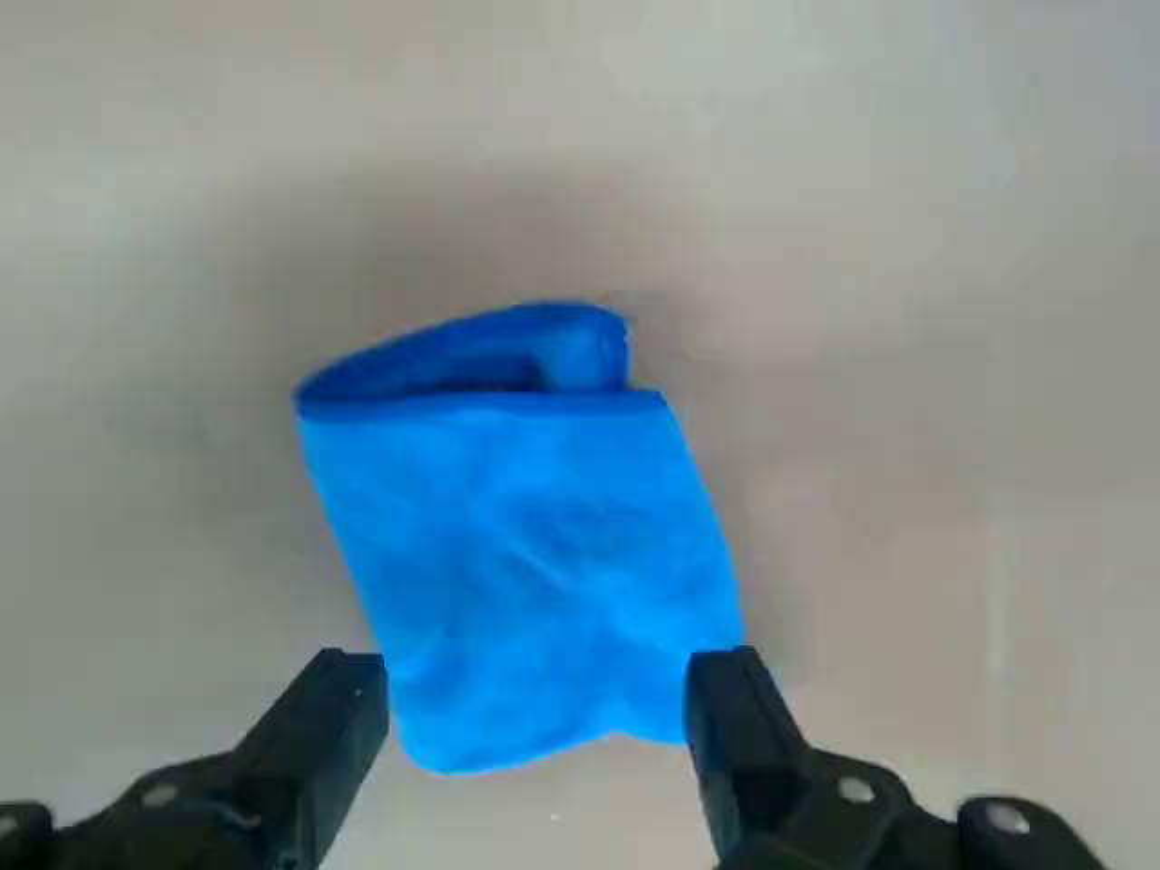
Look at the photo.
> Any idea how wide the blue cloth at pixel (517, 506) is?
That'd be about 11.0 cm.
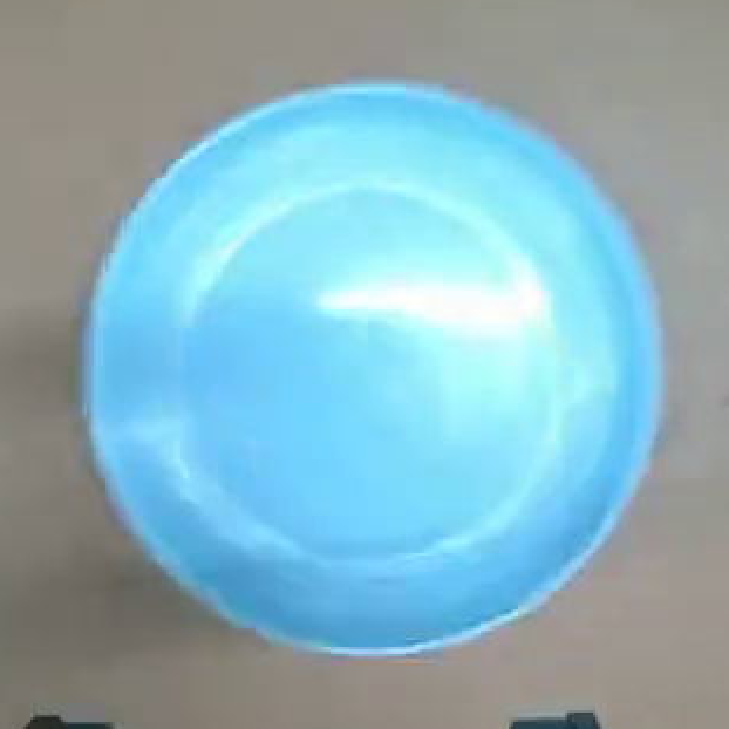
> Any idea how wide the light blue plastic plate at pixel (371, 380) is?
That'd be about 20.0 cm.
